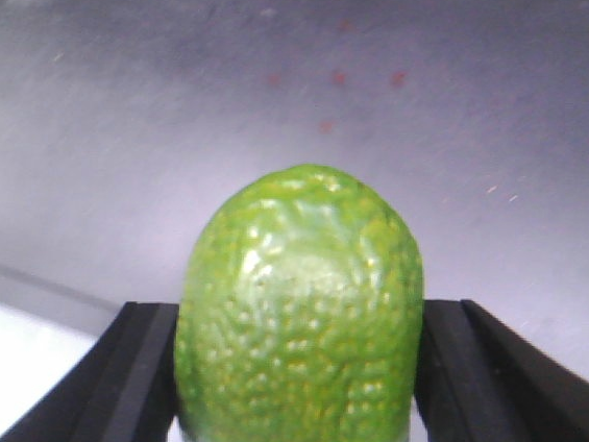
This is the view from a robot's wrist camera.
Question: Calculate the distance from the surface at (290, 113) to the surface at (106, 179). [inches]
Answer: ~6.8 inches

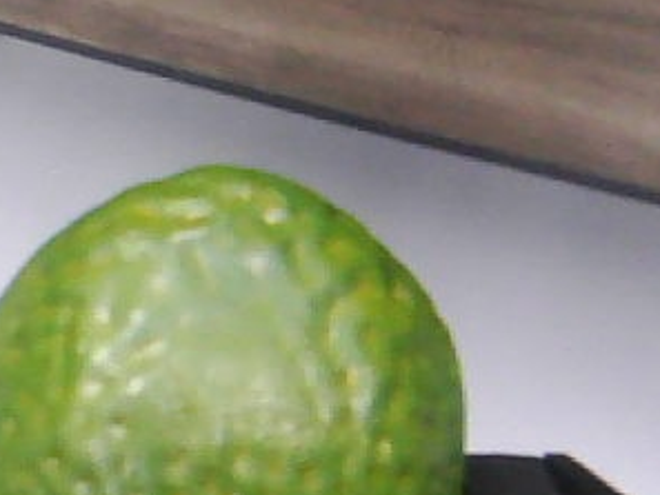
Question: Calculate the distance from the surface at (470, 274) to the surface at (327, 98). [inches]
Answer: ~8.9 inches

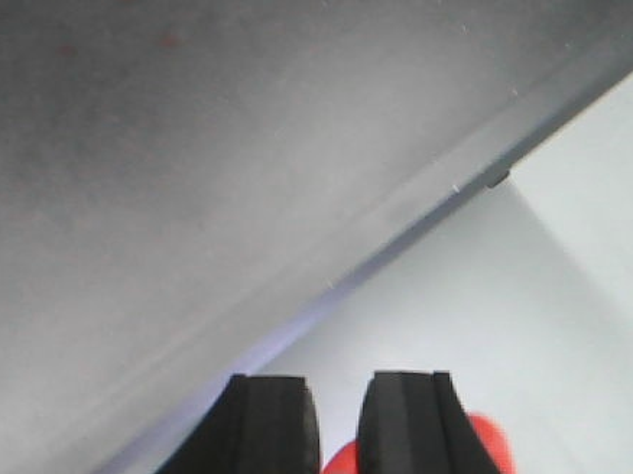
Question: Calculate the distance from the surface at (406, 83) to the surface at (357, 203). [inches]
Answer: ~3.8 inches

